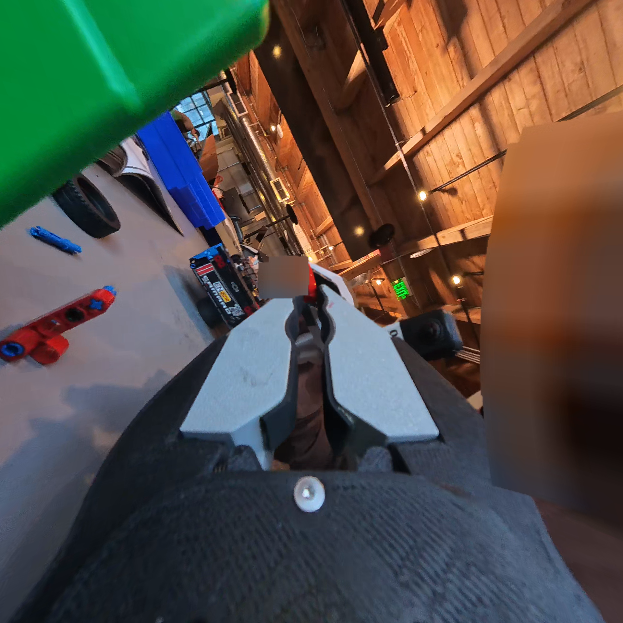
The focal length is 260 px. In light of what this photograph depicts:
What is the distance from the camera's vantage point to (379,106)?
12.314 ft

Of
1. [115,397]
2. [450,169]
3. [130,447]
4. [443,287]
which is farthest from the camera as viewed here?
[443,287]

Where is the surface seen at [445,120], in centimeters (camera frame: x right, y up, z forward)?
(145.2, 206.2, 282.3)

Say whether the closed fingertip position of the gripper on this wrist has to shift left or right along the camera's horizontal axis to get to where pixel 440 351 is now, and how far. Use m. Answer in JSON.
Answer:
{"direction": "right", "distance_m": 0.118}

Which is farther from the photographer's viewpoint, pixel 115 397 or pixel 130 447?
pixel 115 397

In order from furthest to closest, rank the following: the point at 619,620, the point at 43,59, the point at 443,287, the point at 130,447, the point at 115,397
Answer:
the point at 443,287 → the point at 619,620 → the point at 115,397 → the point at 130,447 → the point at 43,59

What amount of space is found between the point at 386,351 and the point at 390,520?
0.161 ft

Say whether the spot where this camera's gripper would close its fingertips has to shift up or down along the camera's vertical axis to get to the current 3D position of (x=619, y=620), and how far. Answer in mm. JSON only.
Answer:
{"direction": "down", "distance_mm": 183}

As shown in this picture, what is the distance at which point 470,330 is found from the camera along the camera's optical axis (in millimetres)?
4045

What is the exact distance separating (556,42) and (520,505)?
130.06 inches

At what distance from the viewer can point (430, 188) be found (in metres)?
3.686

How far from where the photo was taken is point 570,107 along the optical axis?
6.735 feet

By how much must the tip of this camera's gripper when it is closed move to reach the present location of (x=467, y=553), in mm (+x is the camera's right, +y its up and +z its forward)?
(26, -54, -110)

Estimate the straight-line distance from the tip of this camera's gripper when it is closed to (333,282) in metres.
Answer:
0.035

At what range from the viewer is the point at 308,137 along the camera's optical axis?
14.768 ft

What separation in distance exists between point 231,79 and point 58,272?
16.773ft

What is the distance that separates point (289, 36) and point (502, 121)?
3597mm

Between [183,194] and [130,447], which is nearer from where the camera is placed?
[130,447]

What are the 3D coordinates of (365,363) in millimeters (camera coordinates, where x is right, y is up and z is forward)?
(17, -17, 84)

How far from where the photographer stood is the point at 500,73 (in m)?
2.219

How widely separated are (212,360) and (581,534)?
278mm

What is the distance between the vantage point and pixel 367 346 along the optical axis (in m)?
0.090

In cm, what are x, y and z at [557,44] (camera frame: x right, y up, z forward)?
(183.2, 198.7, 194.6)

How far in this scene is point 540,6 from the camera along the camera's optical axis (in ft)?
6.279

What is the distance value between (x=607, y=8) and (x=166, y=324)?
317.2 centimetres

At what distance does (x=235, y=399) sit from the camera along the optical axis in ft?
0.237

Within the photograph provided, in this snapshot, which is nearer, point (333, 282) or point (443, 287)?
point (333, 282)
